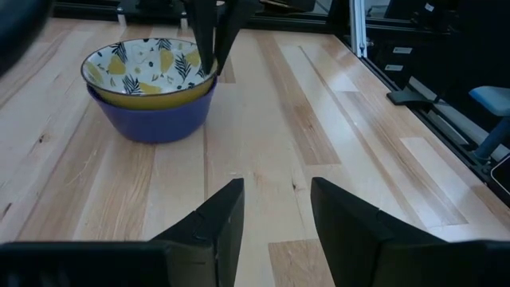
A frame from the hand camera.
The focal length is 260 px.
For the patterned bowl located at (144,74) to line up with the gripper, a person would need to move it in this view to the right.
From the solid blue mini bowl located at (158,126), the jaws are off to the right as seen in the photo.
